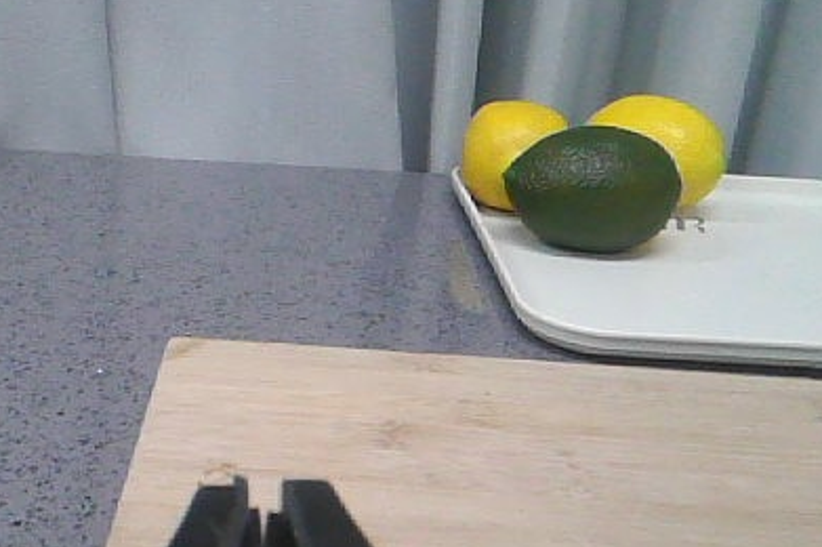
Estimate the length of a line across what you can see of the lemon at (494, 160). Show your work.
Actual span ≈ 6.1 cm
Edges: (473, 195), (531, 102)
Span in the image = √((531 - 473)² + (195 - 102)²) = 110 px
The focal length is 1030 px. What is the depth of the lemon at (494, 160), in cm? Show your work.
Depth = focal length × actual span / span in the image = 1030 × 6.1 / 110 = 57.1 cm
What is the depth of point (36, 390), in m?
0.376
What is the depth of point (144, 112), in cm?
66.3
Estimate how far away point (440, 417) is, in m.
0.340
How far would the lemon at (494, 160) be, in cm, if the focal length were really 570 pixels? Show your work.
Depth = focal length × actual span / span in the image = 570 × 6.1 / 110 = 31.6 cm
